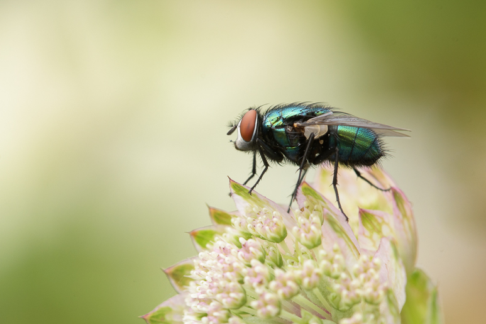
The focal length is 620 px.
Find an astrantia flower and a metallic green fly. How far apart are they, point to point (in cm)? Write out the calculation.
Astrantia flower: pixel (292, 296), depth ≈ 3.1 cm
Metallic green fly: pixel (311, 139), depth ≈ 3.7 cm
Offset across the image ≈ 0.9 cm
Depth offset = 3.7 - 3.1 = 0.6 cm
Straight-line distance = √(offset across the image² + depth offset²) = √(0.9² + 0.6²) = 1.1 cm
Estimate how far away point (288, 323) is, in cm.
3.2
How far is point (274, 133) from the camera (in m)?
0.04
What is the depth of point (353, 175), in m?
0.04
